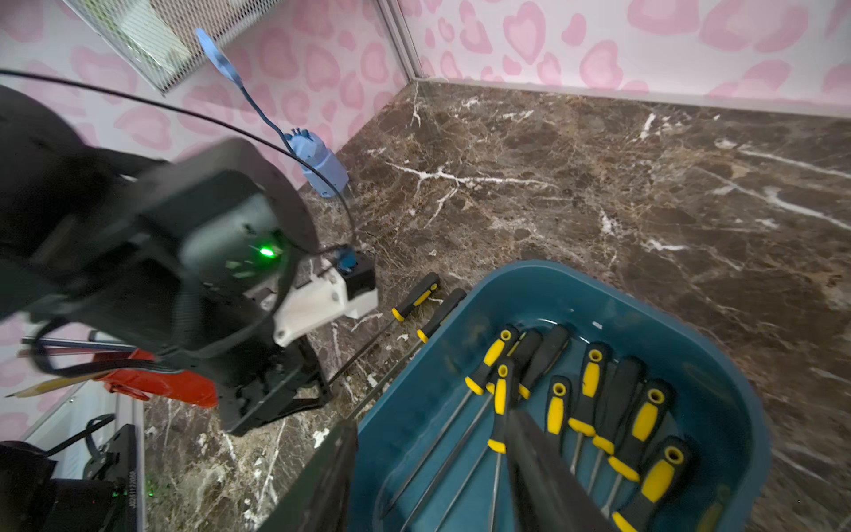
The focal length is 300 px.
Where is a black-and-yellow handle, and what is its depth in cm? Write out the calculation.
Position in the image: (427, 285)
Edge pixels: (395, 317), (438, 275)
Apparent size = √((438 − 395)² + (317 − 275)²) = 60 px
Real size ≈ 6.1 cm
Distance from the camera = focal length × real size ÷ apparent size = 300 × 6.1 ÷ 60 = 30.5 cm
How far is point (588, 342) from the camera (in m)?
0.235
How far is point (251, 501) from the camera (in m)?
0.288
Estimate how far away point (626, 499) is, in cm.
18.1
